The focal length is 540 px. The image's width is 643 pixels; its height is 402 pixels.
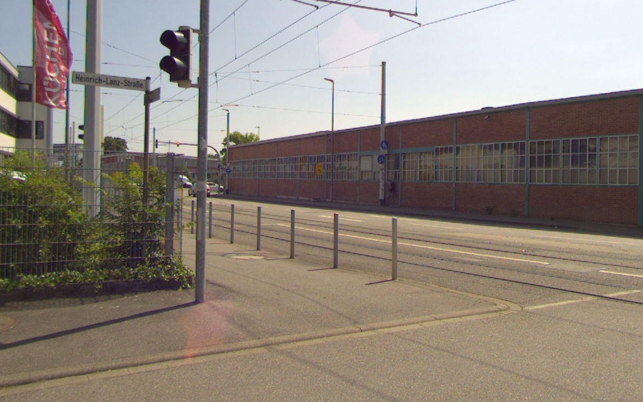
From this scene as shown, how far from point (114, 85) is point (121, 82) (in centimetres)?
10

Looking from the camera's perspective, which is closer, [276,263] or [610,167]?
[276,263]

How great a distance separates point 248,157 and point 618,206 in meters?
41.5

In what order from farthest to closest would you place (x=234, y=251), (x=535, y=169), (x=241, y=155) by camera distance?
(x=241, y=155), (x=535, y=169), (x=234, y=251)

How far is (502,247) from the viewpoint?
1241 cm

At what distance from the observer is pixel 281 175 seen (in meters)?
51.0

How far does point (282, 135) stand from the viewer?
5010 cm

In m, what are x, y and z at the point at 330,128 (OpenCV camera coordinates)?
(0.69, -5.45, 41.91)

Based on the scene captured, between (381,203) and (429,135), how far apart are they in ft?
17.7

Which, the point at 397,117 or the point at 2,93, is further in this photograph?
the point at 2,93

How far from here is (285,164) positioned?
5006 centimetres

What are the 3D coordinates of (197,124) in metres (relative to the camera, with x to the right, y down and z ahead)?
(-1.36, -0.81, 5.83)

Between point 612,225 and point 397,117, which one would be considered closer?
point 612,225

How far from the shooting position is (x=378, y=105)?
35575mm

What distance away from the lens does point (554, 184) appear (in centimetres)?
2477

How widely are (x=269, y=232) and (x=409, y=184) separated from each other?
1972 centimetres

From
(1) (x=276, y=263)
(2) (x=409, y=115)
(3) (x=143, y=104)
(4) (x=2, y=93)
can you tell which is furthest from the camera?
(4) (x=2, y=93)

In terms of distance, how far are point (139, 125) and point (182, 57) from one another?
160cm

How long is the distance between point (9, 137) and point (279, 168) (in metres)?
24.9

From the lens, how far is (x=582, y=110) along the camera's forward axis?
931 inches

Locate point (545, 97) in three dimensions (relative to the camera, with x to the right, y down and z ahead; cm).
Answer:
(1025, -459, 2481)

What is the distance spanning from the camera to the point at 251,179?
190 feet

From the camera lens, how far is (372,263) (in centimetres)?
989
